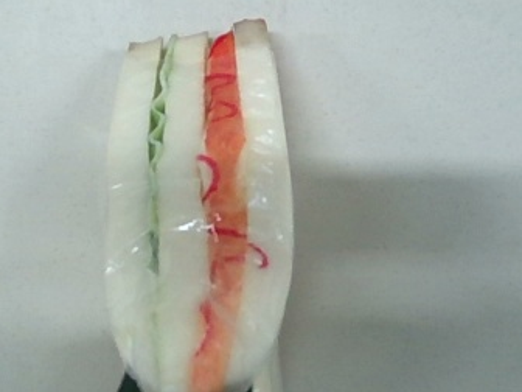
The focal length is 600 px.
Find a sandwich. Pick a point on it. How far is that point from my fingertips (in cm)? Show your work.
Where the fingertips would meet: pixel (195, 374), depth ≈ 16.3 cm
Sandwich: pixel (201, 218), depth ≈ 14.3 cm
Ahead = object depth − fingertip depth = 14.3 − 16.3 = -2.0 cm
Right of the fingertips ≈ 0.3 cm
Down from the fingertips ≈ -4.3 cm
Straight-line distance = √(ahead² + right² + down²) = √((-2.0)² + 0.3² + (-4.3)²) = 4.8 cm
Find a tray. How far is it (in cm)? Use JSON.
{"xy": [485, 142], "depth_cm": 21.4}
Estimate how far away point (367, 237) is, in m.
0.220
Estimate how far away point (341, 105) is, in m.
0.213
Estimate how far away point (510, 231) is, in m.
0.219
